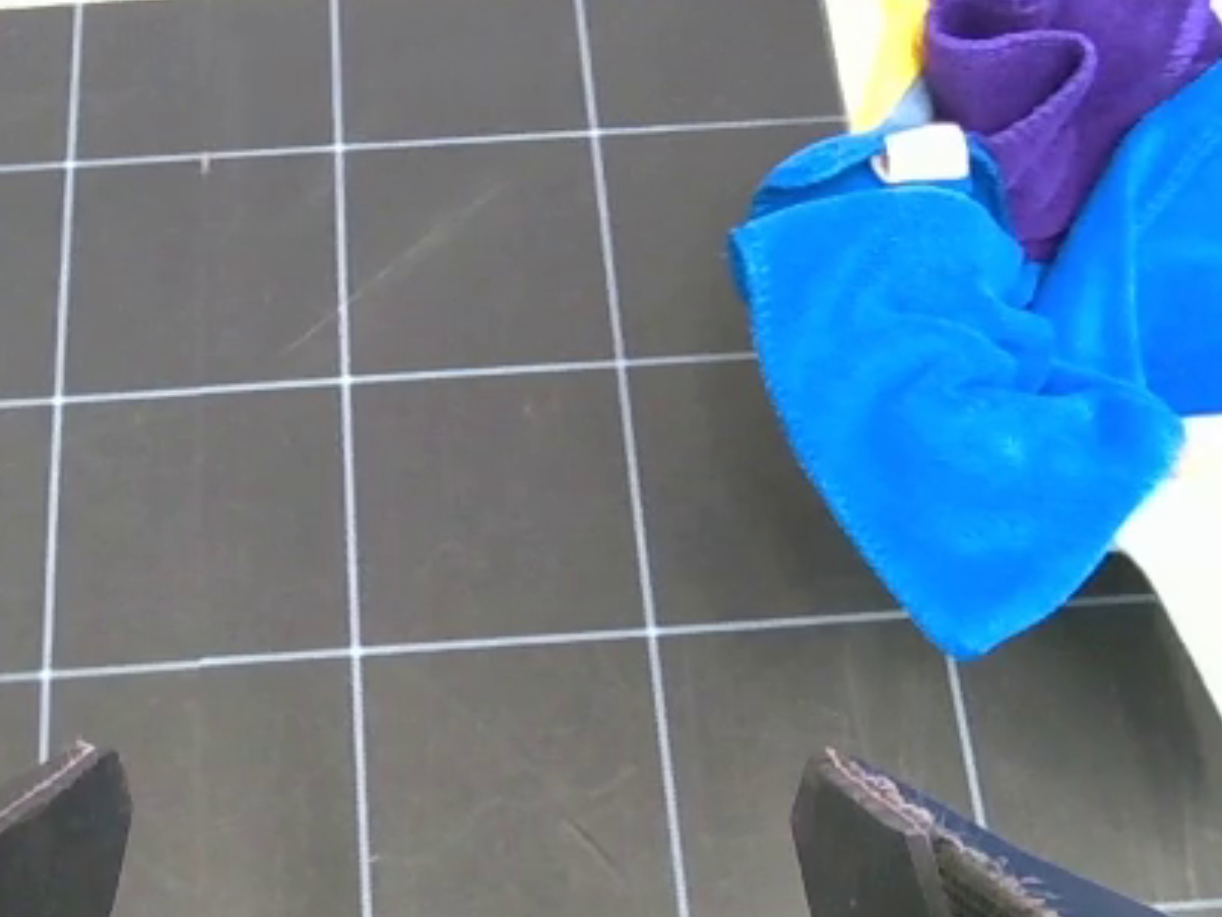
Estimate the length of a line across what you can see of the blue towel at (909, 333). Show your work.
Real size ≈ 13.9 cm
Endpoints: (787, 163), (1084, 576)
Size in pixels = √((1084 − 787)² + (576 − 163)²) = 509 px
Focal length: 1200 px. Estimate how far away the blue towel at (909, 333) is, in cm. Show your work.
Distance from the camera = focal length × real size ÷ size in pixels = 1200 × 13.9 ÷ 509 = 32.8 cm
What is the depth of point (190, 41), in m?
0.504
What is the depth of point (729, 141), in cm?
48.8
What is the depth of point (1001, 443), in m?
0.316
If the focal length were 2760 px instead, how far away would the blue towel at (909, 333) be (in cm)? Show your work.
Distance from the camera = focal length × real size ÷ size in pixels = 2760 × 13.9 ÷ 509 = 75.4 cm
